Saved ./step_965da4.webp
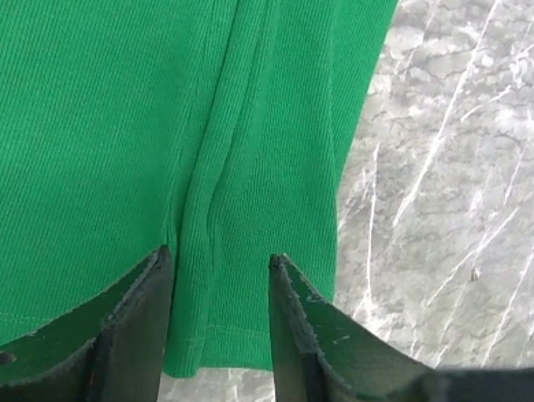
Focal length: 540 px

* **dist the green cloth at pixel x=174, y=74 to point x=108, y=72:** 2.7 cm
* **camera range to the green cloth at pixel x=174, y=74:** 22.3 cm
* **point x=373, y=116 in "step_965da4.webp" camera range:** 29.0 cm
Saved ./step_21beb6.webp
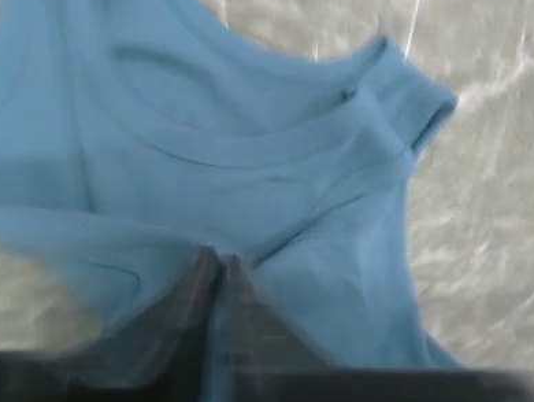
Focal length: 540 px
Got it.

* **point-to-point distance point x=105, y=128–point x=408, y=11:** 23.9 cm
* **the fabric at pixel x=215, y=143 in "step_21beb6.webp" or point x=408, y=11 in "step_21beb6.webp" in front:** the fabric at pixel x=215, y=143 in "step_21beb6.webp"
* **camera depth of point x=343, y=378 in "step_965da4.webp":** 6.9 cm
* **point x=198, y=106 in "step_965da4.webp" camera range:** 22.9 cm
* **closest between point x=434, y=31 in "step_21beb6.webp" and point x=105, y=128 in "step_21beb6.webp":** point x=105, y=128 in "step_21beb6.webp"
